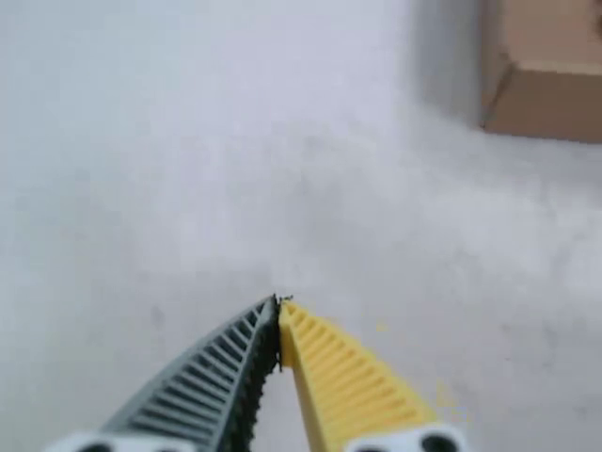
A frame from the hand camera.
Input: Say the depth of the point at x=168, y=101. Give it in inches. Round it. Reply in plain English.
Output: In camera coordinates, the point at x=168, y=101 has a depth of 8 in.
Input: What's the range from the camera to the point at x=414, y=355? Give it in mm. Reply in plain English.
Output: The distance from the camera to the point at x=414, y=355 is 154 mm.
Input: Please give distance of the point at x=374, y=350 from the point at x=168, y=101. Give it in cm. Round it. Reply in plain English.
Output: Taking depth into account, the point at x=374, y=350 and the point at x=168, y=101 are 15 cm apart.
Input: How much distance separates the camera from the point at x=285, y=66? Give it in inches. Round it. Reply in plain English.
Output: The point at x=285, y=66 lies at roughly 8 in from the camera.
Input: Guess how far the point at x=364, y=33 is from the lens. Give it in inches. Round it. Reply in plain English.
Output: The point at x=364, y=33 is at a depth of 9 in.
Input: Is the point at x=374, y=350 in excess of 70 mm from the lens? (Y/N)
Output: Y
